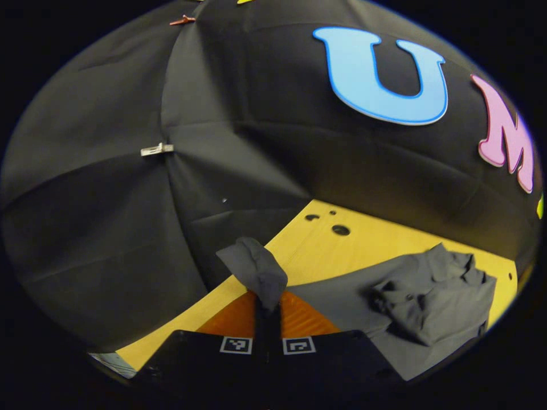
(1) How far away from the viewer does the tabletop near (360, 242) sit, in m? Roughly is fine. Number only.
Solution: 0.43
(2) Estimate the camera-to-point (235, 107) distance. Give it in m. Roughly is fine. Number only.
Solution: 0.49
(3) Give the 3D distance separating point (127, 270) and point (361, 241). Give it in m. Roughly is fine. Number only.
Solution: 0.70
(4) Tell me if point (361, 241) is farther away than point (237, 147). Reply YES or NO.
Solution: NO
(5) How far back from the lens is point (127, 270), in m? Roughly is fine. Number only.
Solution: 0.40
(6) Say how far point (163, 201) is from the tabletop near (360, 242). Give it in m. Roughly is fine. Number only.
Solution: 0.58
